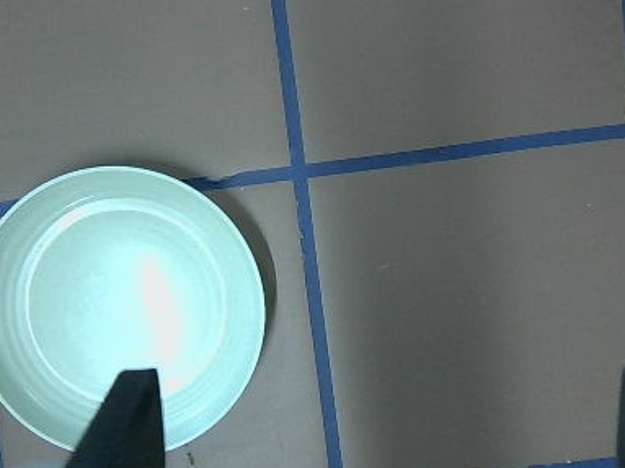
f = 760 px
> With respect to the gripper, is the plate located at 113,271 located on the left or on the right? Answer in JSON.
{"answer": "left"}
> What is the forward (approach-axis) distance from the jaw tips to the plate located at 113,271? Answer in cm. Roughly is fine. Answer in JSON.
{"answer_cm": 35}
